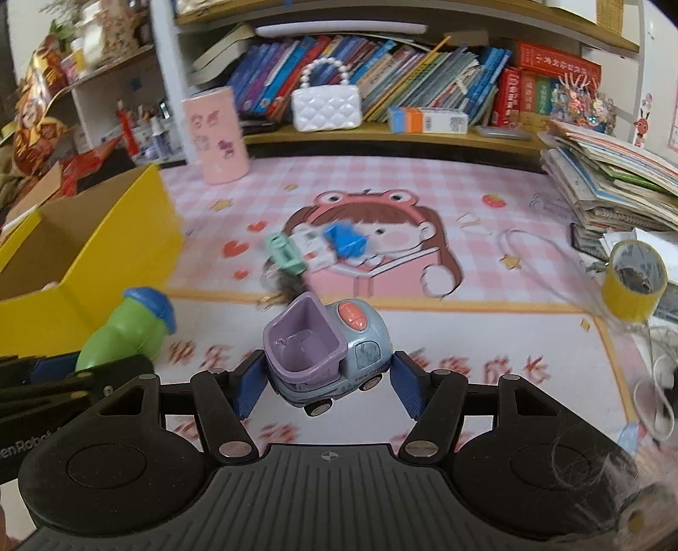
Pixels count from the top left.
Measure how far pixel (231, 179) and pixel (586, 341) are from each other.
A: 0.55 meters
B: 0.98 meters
A
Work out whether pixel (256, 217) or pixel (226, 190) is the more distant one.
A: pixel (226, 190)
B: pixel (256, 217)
A
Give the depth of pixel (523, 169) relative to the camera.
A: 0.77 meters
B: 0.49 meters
B
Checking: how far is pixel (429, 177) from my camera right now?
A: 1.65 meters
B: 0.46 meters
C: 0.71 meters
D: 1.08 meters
B
